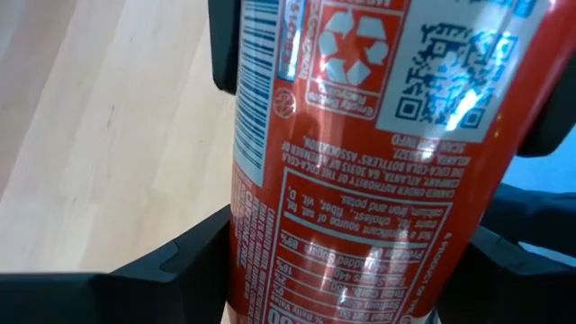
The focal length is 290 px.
[request] Find the distance between the surface at [363, 226] and the camera. I need it in inches.
[reply] The depth is 2 inches.
[request] If I'm looking through this camera, how far away is the surface at [55, 248] (inches)?
[reply] Approximately 12 inches.
[request] How much distance separates the camera from the surface at [558, 32] (inches)?
[reply] Depth: 2 inches.
[request] What distance is the surface at [327, 215] from the camera at (inches)?
[reply] Around 2 inches.
[request] How far apart, point to point, are the surface at [55, 248] and the surface at [327, 215] (inches)?
[reply] 14 inches or so.
